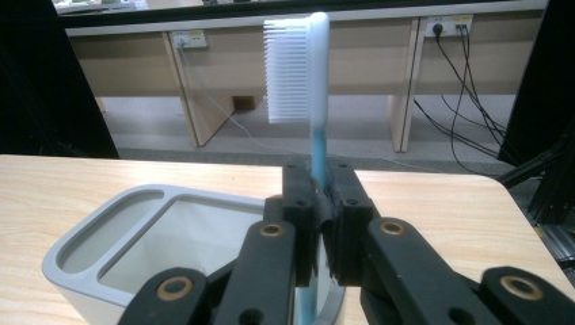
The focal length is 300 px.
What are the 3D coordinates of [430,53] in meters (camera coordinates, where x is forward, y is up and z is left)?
(1.298, 0.483, -0.635)

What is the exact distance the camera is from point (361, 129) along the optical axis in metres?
1.894

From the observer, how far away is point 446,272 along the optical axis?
0.056 m

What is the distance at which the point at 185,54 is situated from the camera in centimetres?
151.6

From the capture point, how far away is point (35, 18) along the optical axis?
1.082 m

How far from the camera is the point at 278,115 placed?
0.307 feet

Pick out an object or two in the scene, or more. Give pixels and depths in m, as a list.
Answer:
- holder (73, 262): 0.153 m
- toothbrush (315, 102): 0.088 m

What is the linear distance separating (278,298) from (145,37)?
5.666 feet

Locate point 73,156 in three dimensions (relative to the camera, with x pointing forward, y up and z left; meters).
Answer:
(1.365, 0.028, 0.995)

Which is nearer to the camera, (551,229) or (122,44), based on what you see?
(551,229)

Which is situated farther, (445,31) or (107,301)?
(445,31)

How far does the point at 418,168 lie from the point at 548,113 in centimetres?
56.6

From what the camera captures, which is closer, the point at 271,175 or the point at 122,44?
the point at 271,175

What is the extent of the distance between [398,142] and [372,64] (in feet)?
1.573

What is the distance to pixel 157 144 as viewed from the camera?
75.07 inches

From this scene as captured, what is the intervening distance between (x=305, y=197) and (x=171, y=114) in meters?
2.441

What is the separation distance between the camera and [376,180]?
37.0cm

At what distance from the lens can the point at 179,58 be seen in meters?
1.521
